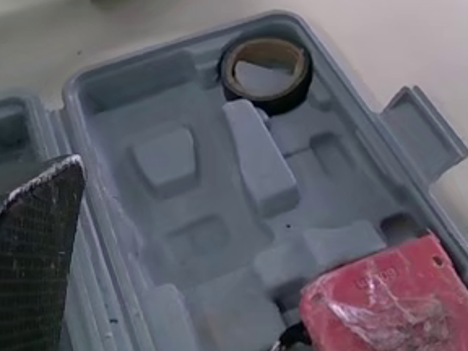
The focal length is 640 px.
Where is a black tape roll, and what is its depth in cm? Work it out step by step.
Pixel: (277, 56)
Endpoints: (221, 58), (307, 87)
Size in pixels = sqrt((307 - 221)^2 + (87 - 58)^2) = 91 px
Actual size ≈ 4.4 cm
Depth = focal length * actual size / size in pixels = 640 * 4.4 / 91 = 30.9 cm
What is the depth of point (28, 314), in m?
0.077
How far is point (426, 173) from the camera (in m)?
0.249
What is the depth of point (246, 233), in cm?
25.2
